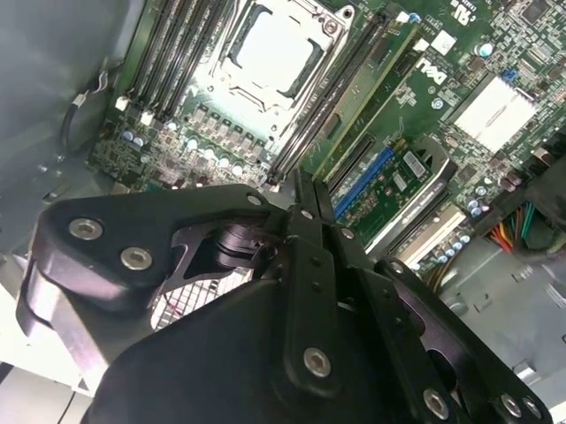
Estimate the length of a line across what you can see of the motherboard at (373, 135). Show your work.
True size ~ 35.9 cm
Endpoints: (100, 135), (552, 135)
Size in the image = 552 - 100 = 452 px
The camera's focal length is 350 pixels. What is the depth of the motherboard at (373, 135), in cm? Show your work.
Distance = focal length * true size / size in the image = 350 * 35.9 / 452 = 27.8 cm
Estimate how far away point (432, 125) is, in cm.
26.9
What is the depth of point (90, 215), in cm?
7.8
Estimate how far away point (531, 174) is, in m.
0.278
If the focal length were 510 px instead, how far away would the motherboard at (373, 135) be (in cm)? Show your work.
Distance = focal length * true size / size in the image = 510 * 35.9 / 452 = 40.5 cm
